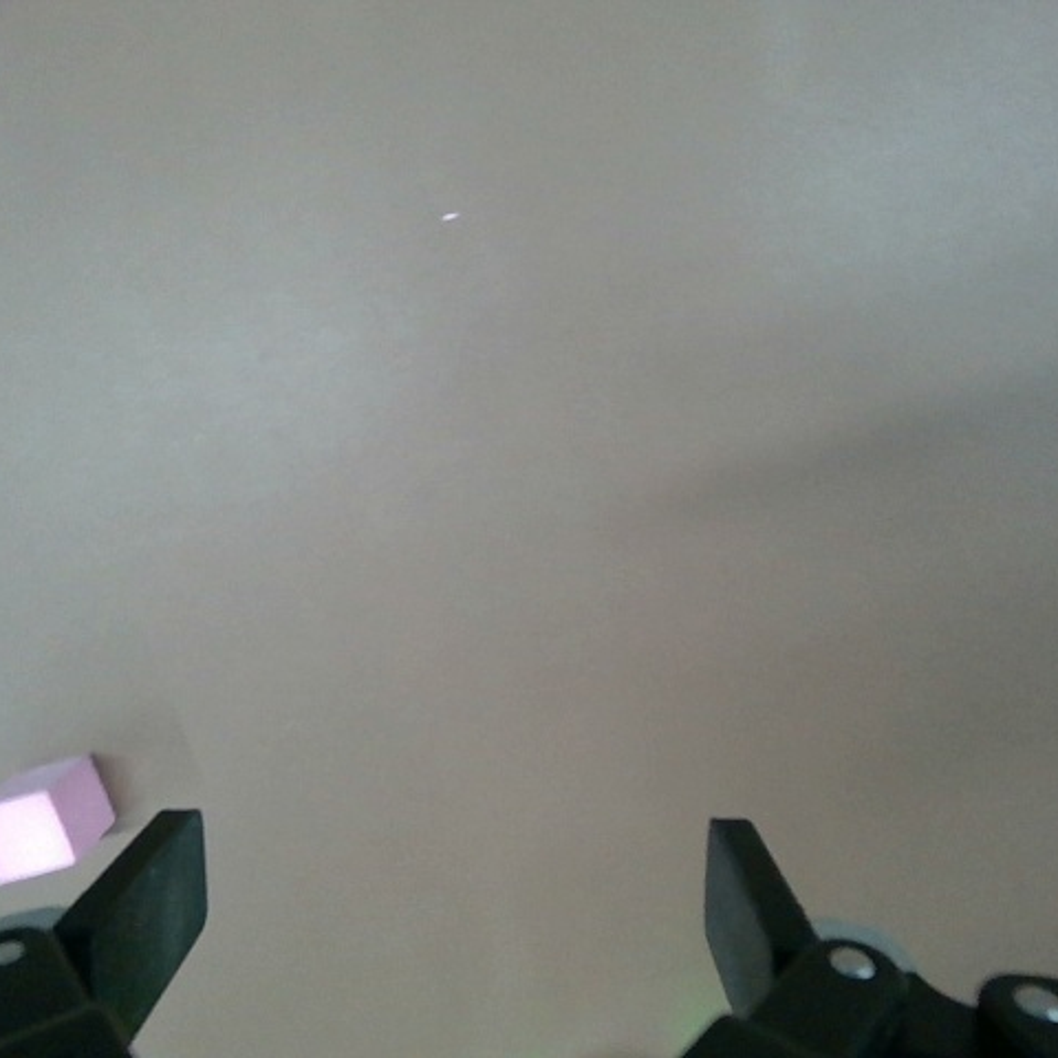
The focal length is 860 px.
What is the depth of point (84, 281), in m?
0.58
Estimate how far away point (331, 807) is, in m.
0.67
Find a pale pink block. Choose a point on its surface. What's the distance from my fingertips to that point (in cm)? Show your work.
Where the fingertips would meet: pixel (458, 861), depth ≈ 16.4 cm
Pale pink block: pixel (51, 814), depth ≈ 60.7 cm
Ahead = object depth - fingertip depth = 60.7 - 16.4 = 44.3 cm
Right of the fingertips ≈ -31.9 cm
Down from the fingertips ≈ 13.5 cm
Straight-line distance = sqrt(ahead^2 + right^2 + down^2) = sqrt(44.3^2 + (-31.9)^2 + 13.5^2) = 56.2 cm
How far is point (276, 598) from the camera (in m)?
0.63
